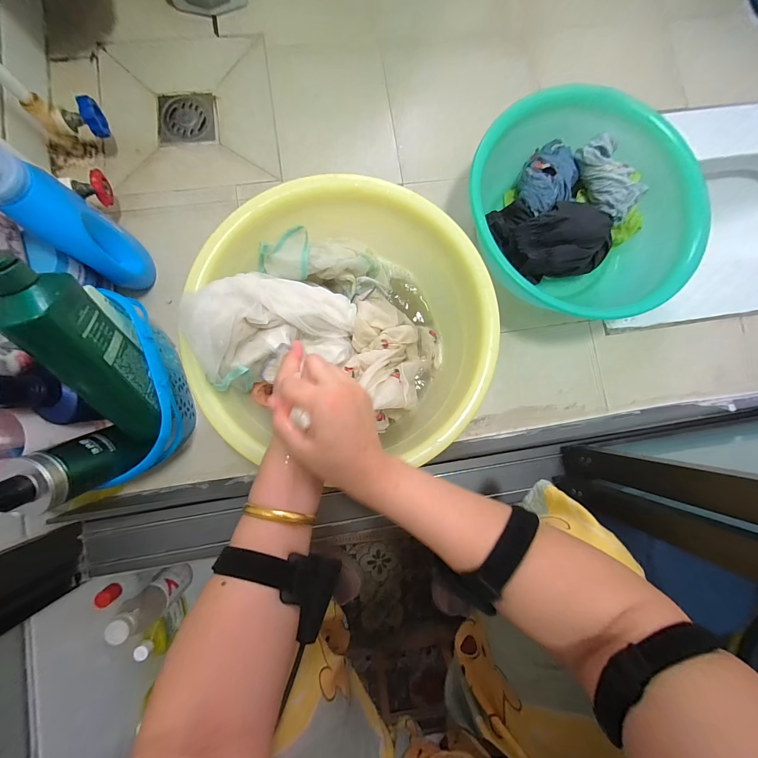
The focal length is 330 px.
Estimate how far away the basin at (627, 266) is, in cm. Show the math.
Edges: (469, 201), (709, 201)
Real span ≈ 40.5 cm
Apparent span = 709 − 469 = 240 px
Distance from the camera = focal length × real span / apparent span = 330 × 40.5 / 240 = 55.7 cm
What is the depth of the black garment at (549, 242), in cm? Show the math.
Edges: (486, 222), (613, 224)
Real span ≈ 21.0 cm
Apparent span = √((613 − 486)² + (224 − 222)²) = 127 px
Distance from the camera = focal length × real span / apparent span = 330 × 21.0 / 127 = 54.6 cm
